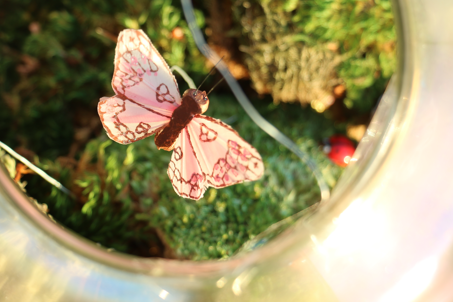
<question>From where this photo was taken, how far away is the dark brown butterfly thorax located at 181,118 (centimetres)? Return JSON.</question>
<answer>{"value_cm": 10.2}</answer>
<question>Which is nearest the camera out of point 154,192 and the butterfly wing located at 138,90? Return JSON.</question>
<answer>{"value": "butterfly wing located at 138,90"}</answer>
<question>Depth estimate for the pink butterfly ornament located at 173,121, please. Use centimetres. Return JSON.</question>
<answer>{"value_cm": 10.3}</answer>
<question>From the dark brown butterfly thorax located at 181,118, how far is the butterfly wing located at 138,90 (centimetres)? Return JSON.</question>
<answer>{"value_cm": 1.3}</answer>
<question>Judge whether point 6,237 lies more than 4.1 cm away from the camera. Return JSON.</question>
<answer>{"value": true}</answer>
